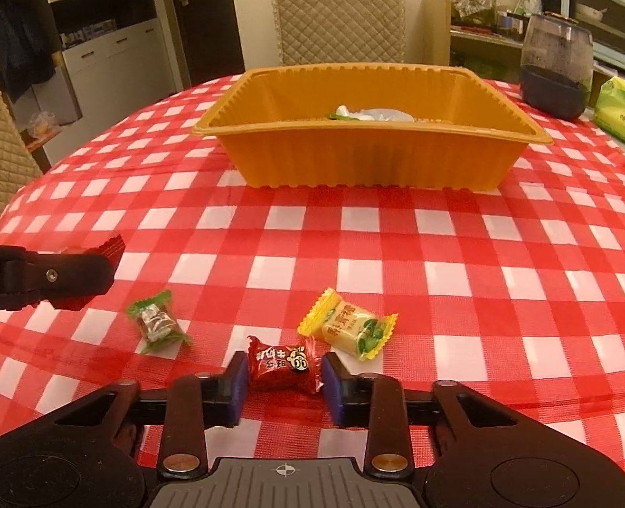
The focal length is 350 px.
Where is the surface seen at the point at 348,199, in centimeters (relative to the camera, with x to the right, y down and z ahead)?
(2.9, -4.3, 27.5)

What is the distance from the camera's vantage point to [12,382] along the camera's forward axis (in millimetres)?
160

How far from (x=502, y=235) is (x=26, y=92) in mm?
2604

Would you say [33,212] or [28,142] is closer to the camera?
[33,212]

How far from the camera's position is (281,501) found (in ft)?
0.15

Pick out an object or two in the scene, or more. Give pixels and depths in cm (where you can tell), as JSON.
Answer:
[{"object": "orange plastic tray", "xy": [361, 155], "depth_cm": 25.6}, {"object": "small red wrapped candy", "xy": [283, 365], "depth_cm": 15.1}, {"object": "dark glass jar", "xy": [554, 67]}, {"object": "yellow wrapped candy", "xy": [350, 329], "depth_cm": 17.5}, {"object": "red-and-white checked tablecloth", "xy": [381, 241], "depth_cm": 23.9}, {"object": "green-ended wrapped candy", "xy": [157, 321], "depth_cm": 18.1}]

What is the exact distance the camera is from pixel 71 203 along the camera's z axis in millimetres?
318

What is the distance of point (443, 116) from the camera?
389 millimetres

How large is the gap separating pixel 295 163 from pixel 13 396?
10.42 inches

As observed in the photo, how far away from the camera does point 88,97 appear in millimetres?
1840

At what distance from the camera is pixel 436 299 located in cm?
19.9

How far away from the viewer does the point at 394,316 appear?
0.18 m

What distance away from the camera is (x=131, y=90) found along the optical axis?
2267mm

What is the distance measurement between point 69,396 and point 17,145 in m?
0.95

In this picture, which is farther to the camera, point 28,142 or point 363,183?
point 28,142

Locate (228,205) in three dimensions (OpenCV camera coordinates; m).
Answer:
(-0.068, -0.040, 0.281)

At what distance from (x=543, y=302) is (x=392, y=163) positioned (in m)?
0.15

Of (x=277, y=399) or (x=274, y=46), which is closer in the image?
(x=277, y=399)
